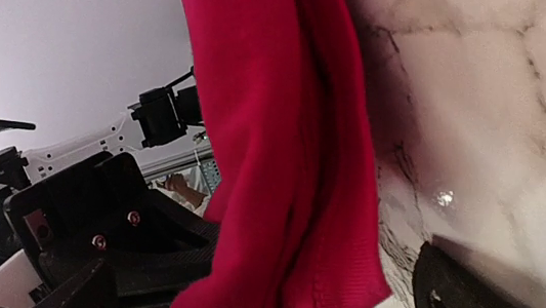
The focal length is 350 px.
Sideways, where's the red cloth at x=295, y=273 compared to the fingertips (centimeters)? right by 0.8 centimeters
